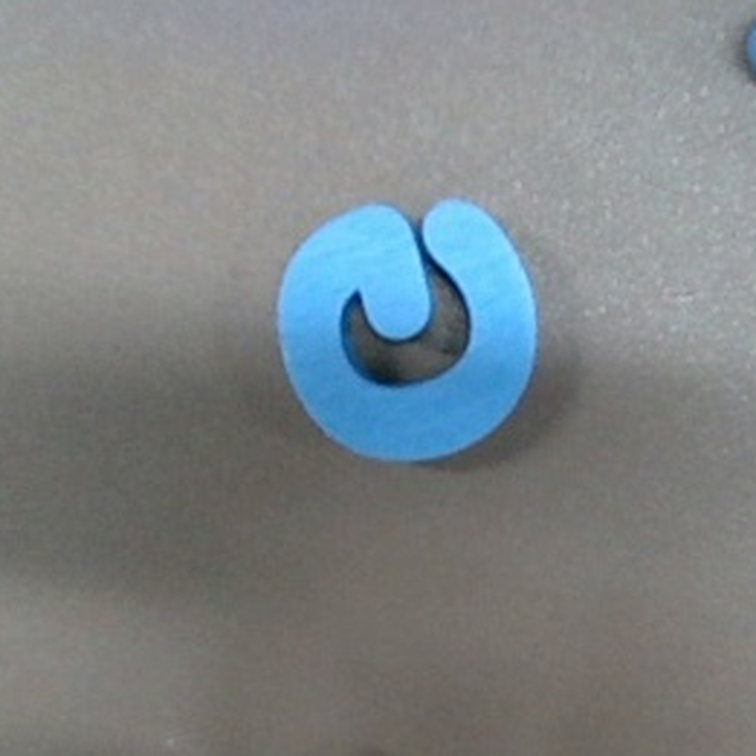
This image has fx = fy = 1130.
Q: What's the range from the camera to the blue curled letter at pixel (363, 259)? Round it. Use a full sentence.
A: The distance between the camera and the blue curled letter at pixel (363, 259) comes out to 13 centimetres.
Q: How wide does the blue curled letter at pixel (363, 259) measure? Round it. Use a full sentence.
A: The real width of the blue curled letter at pixel (363, 259) is roughly 3 centimetres.
